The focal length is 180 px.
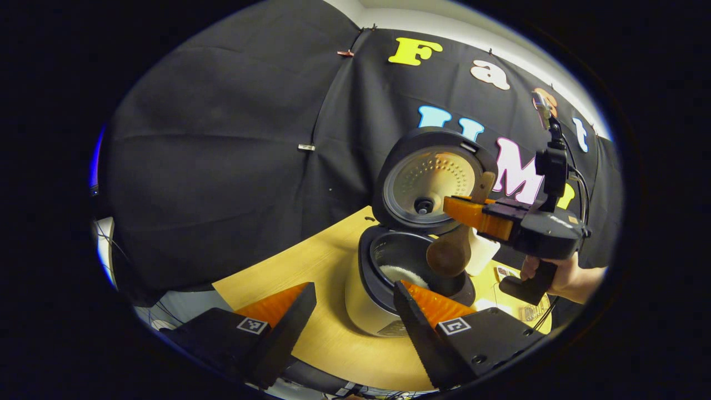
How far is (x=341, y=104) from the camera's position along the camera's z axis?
83.1 cm

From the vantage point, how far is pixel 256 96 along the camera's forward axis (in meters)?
0.475

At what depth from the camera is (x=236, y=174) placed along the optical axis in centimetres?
56.7

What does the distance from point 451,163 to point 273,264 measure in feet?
1.462

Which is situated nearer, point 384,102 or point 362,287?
point 362,287

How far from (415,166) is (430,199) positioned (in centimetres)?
9.3

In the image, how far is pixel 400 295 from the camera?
0.121 m

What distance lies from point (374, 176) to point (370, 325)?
0.750 meters

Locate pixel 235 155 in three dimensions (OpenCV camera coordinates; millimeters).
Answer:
(-447, -203, 532)

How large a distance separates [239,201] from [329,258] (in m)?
0.478

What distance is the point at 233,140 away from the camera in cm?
49.3

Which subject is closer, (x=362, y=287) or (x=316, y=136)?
(x=362, y=287)

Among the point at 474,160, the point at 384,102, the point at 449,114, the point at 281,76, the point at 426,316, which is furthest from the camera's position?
the point at 384,102

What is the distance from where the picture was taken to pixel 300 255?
0.424 meters

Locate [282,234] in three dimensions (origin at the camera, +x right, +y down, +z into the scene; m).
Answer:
(-0.414, 0.200, 0.937)

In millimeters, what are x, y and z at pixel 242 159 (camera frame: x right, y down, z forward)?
(-436, -195, 566)

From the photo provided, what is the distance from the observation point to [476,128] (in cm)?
62.2

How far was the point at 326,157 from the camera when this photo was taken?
909mm

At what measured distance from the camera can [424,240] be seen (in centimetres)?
36.9

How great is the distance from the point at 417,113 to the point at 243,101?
76.8 centimetres

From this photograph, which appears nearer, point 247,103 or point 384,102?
point 247,103

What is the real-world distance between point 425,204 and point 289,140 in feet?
2.260

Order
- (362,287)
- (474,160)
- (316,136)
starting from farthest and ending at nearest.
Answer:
(316,136) → (474,160) → (362,287)
